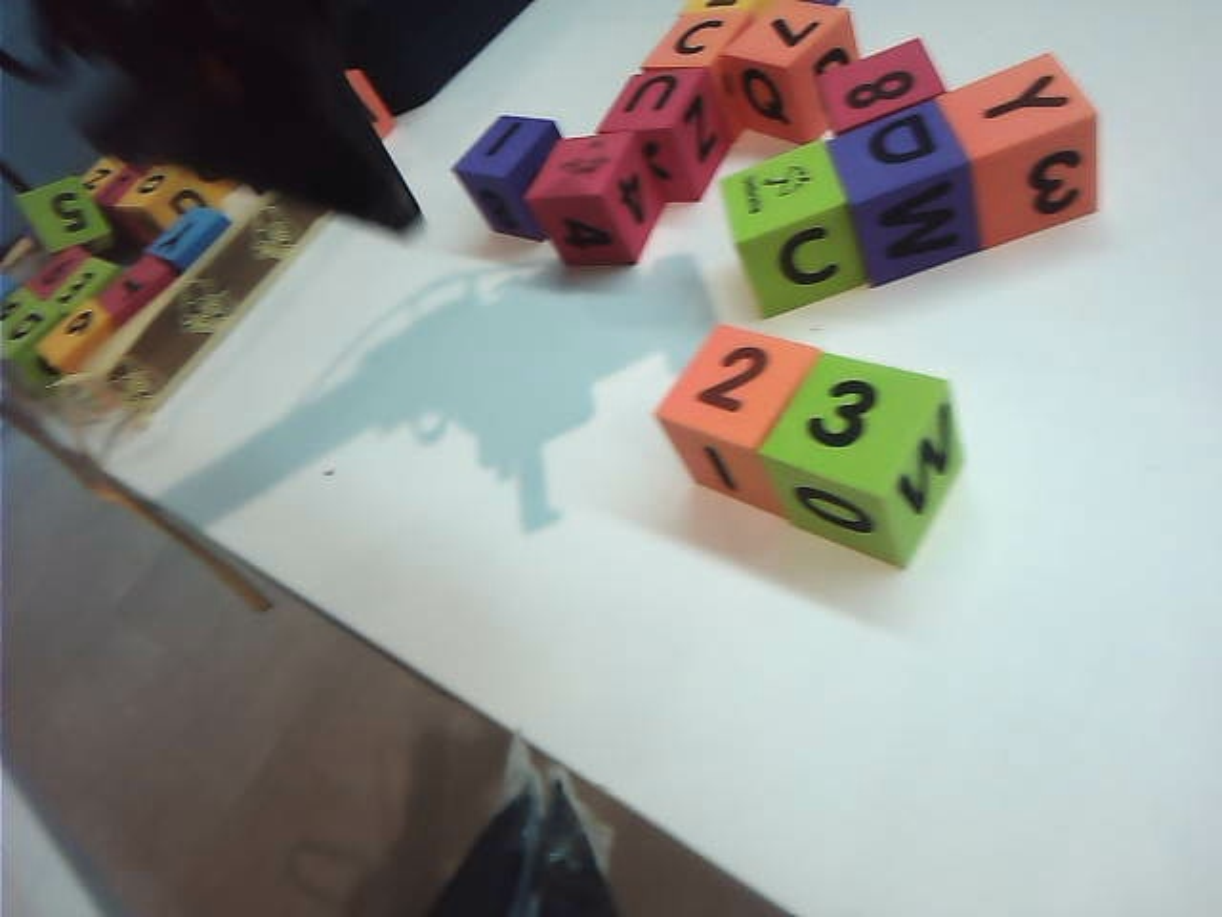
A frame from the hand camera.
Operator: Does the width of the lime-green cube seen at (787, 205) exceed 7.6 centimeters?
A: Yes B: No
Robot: B
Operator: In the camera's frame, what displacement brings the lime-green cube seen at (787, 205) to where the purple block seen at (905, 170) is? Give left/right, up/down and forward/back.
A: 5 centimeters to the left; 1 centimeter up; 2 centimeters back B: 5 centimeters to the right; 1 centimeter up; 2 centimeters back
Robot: B
